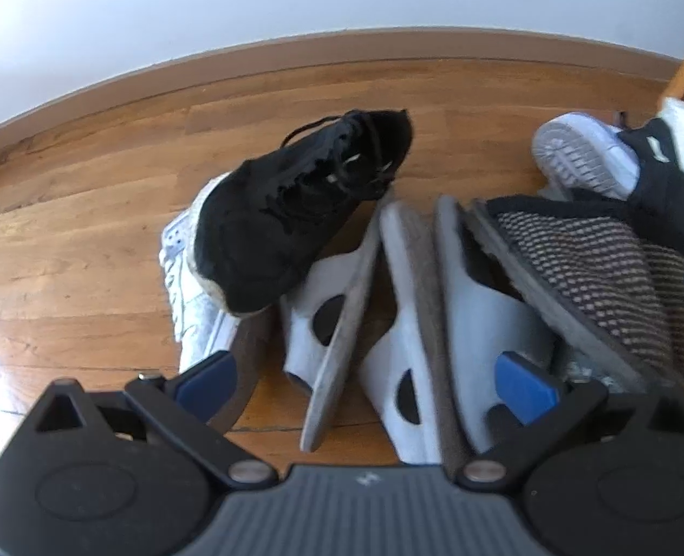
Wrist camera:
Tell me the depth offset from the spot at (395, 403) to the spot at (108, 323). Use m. 0.095
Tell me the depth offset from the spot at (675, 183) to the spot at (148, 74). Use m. 0.232
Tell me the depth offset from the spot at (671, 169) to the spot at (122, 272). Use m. 0.164
